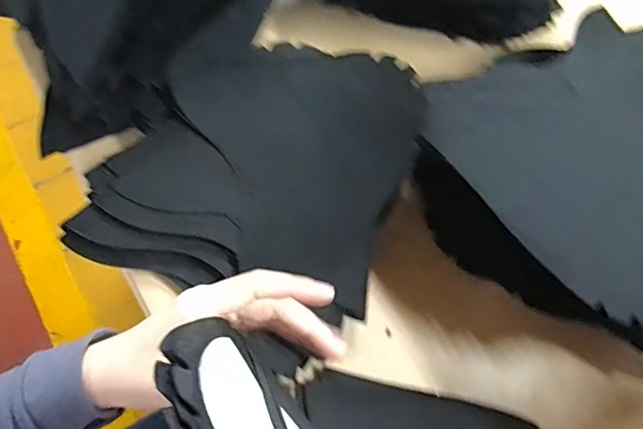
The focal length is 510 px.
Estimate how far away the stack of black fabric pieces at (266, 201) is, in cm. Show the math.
Edge pixels: (63, 225), (365, 299)
True size ≈ 29.1 cm
Apparent size = √((365 − 63)² + (299 − 225)²) = 311 px
Distance from the camera = focal length × true size / apparent size = 510 × 29.1 / 311 = 47.7 cm
